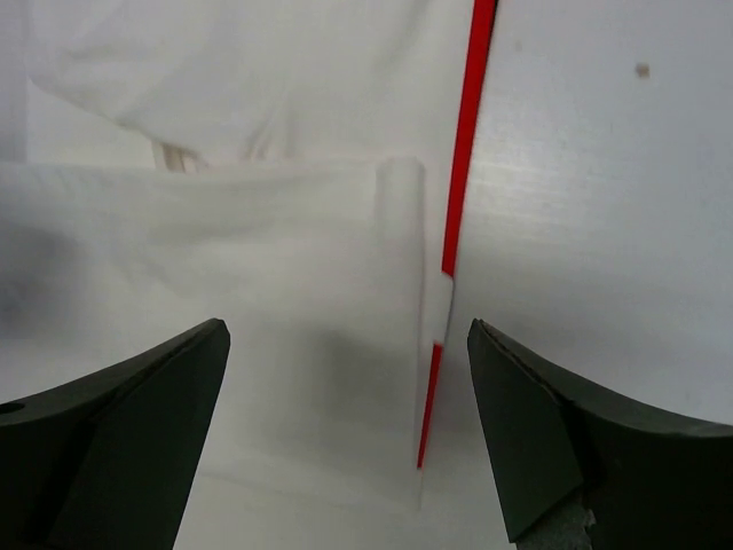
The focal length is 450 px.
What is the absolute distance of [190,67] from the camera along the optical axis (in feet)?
0.784

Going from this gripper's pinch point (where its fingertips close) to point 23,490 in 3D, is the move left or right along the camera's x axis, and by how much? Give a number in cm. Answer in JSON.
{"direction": "left", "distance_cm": 4.2}

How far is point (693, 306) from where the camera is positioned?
206mm

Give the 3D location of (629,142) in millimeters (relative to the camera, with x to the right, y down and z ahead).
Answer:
(120, -64, 203)

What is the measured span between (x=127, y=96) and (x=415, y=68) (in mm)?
160

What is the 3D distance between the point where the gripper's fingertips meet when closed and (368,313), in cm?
8.8

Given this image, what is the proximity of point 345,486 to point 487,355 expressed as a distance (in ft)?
0.534

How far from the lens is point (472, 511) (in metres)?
0.240

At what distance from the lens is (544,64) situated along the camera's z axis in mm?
206

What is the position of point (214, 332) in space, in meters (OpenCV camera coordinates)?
(-0.046, 0.016, 0.137)

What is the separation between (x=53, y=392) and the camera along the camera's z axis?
0.283 feet

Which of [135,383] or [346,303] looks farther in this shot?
[346,303]

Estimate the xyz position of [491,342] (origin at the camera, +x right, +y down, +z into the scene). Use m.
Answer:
(0.035, 0.017, 0.126)

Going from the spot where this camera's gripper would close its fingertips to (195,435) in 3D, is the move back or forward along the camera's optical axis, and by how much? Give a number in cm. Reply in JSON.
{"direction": "back", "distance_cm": 2.7}

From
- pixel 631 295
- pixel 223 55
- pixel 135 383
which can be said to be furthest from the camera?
pixel 223 55

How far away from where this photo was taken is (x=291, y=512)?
0.262 meters

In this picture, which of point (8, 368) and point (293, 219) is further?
point (8, 368)

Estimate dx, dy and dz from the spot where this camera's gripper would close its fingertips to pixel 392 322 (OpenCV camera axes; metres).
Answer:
(0.020, 0.005, 0.086)

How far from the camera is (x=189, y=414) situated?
0.389ft

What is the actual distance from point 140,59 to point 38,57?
0.219 feet

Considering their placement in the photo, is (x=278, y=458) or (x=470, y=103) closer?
(x=470, y=103)

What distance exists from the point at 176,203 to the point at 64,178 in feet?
0.248

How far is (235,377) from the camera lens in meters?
0.258

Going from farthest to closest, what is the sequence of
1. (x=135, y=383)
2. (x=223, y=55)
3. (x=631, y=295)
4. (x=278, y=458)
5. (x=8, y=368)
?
(x=8, y=368) > (x=278, y=458) > (x=223, y=55) > (x=631, y=295) > (x=135, y=383)

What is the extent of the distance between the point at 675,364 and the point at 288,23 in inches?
9.97

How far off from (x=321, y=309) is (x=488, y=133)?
0.123 metres

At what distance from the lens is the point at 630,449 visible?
6.0 cm
